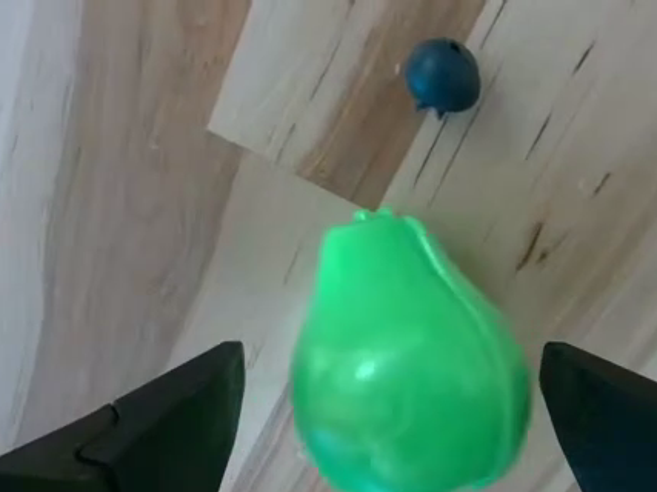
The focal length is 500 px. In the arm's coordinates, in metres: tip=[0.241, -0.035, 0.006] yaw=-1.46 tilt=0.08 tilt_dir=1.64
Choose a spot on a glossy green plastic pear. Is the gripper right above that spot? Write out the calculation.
Glossy green plastic pear: pixel (402, 369)
Going straight down, the gripper lands at: (405, 368)
Offset right in the image ≈ -0.001 m
Offset up in the image ≈ 0.009 m
Image right, in the arm's axes = (cos(yaw), sin(yaw)) = (cos(-1.46), sin(-1.46)) = (0.111, -0.994)
Image up, in the arm's axes = (-sin(yaw), cos(yaw)) = (0.994, 0.111)
Move = offset right * image right + offset up * image up = -0.001 * (0.111, -0.994) + 0.009 * (0.994, 0.111) = (0.009, 0.002) m
Target = tip + move = (0.241, -0.035) + (0.009, 0.002) = (0.250, -0.033) m
Distance to move = sqrt(0.009^2 + 0.002^2) = 0.009 m
Lined up (within 0.02 m)? 0.009 < 0.02, so yes
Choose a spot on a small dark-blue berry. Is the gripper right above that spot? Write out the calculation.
Small dark-blue berry: pixel (443, 74)
Going straight down, the gripper lands at: (405, 368)
Offset right in the image ≈ 0.006 m
Offset up in the image ≈ 0.061 m
Image right, in the arm's axes = (cos(yaw), sin(yaw)) = (cos(-1.46), sin(-1.46)) = (0.111, -0.994)
Image up, in the arm's axes = (-sin(yaw), cos(yaw)) = (0.994, 0.111)
Move = offset right * image right + offset up * image up = 0.006 * (0.111, -0.994) + 0.061 * (0.994, 0.111) = (0.061, 0.001) m
Target = tip + move = (0.241, -0.035) + (0.061, 0.001) = (0.302, -0.034) m
Distance to move = sqrt(0.061^2 + 0.001^2) = 0.061 m
Lined up (within 0.02 m)? 0.061 >= 0.02, so no
